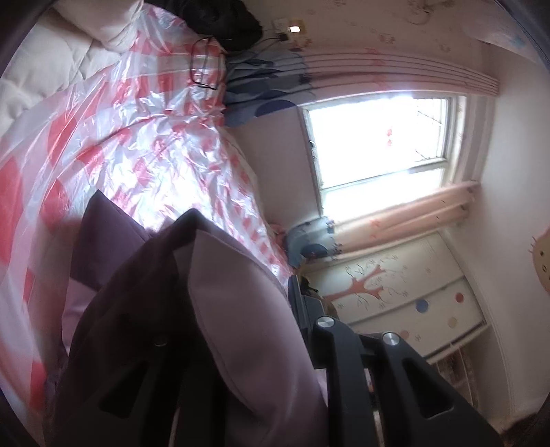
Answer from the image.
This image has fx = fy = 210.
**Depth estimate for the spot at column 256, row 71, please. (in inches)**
roughly 28.5 inches

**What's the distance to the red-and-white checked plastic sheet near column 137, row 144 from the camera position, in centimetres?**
roughly 34.0 centimetres

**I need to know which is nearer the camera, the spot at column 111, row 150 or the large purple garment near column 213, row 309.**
the large purple garment near column 213, row 309

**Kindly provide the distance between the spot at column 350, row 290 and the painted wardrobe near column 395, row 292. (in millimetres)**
roughly 438 millimetres

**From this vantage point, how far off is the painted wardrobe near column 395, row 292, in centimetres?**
roughly 168.4 centimetres

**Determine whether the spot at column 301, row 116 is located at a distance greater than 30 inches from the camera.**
yes

